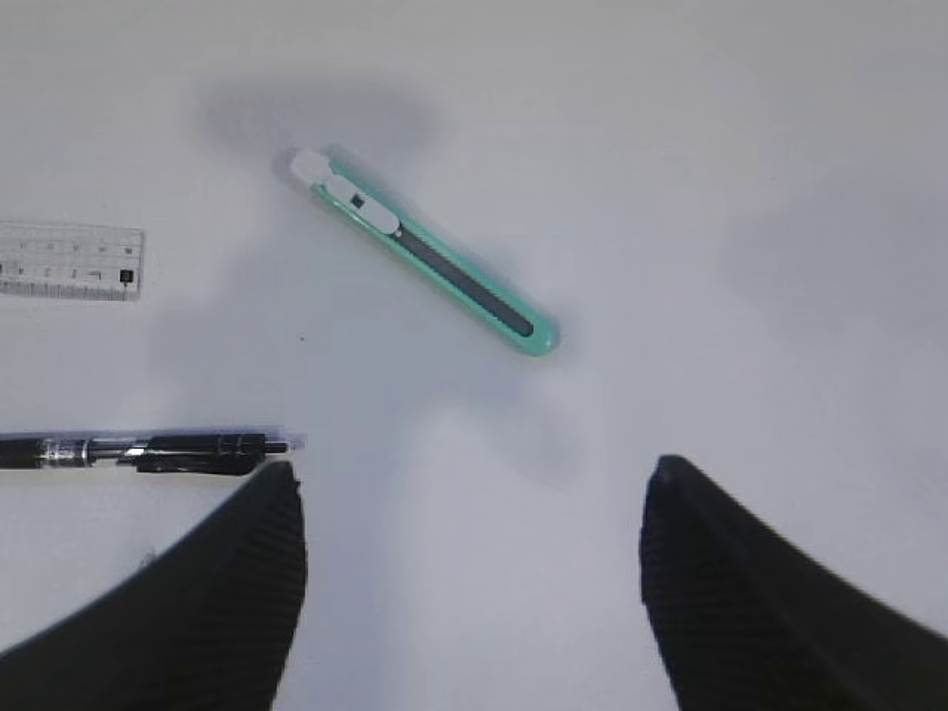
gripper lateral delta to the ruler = left by 16 cm
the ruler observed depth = 30 cm
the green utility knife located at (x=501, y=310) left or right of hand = right
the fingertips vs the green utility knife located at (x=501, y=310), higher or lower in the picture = lower
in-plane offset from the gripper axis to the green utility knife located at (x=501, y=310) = right by 2 cm, down by 4 cm
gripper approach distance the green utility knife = 17 cm
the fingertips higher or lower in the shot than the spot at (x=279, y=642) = higher
